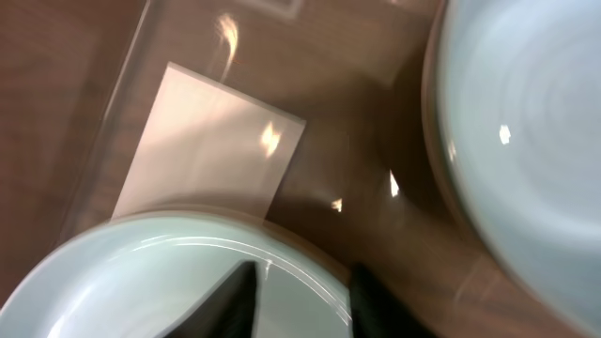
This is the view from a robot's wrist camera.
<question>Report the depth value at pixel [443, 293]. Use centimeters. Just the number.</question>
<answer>13.1</answer>
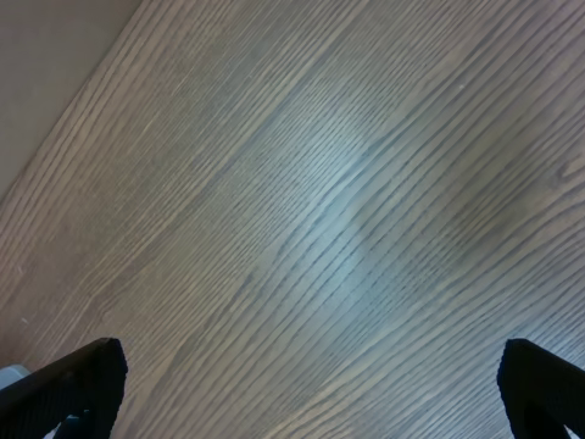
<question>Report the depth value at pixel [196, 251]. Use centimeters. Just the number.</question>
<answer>38.5</answer>
